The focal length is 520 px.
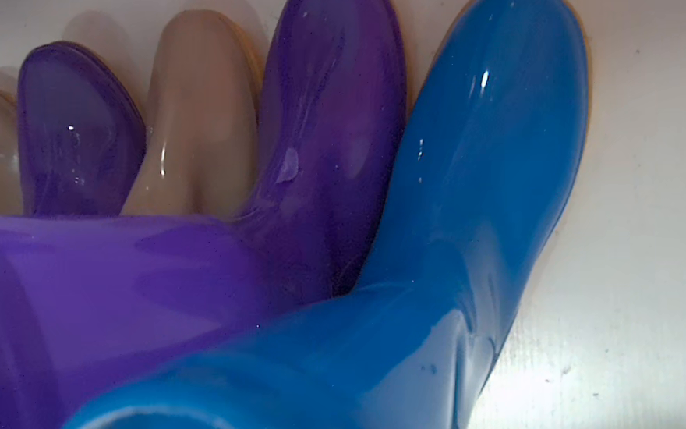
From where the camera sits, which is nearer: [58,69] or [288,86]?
[288,86]

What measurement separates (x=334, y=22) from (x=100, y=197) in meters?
0.182

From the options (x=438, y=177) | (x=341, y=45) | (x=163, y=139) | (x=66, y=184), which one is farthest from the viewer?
(x=66, y=184)

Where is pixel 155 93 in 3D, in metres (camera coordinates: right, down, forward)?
(-0.116, -0.067, 0.323)

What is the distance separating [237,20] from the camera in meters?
0.352

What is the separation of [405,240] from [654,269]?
139 millimetres

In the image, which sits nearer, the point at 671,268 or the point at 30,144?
the point at 671,268

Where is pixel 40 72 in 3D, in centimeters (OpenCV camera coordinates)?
(-20.1, -8.6, 34.4)

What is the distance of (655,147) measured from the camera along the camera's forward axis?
28.2 cm

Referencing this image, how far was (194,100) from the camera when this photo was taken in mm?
310

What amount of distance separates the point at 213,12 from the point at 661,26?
237 mm

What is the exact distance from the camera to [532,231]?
0.273m

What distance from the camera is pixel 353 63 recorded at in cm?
28.1

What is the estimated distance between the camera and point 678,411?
0.932ft

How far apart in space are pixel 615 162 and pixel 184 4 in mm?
281

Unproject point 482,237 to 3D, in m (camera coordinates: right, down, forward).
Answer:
(0.064, 0.011, 0.250)

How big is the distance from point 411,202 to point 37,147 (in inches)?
10.04

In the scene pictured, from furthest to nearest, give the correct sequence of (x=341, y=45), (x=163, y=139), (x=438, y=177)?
(x=163, y=139) → (x=341, y=45) → (x=438, y=177)

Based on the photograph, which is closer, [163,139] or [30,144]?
[163,139]

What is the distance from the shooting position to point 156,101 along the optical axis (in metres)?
0.322

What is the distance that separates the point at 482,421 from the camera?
1.044 ft

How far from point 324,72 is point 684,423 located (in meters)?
0.259

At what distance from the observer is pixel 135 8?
1.233 ft
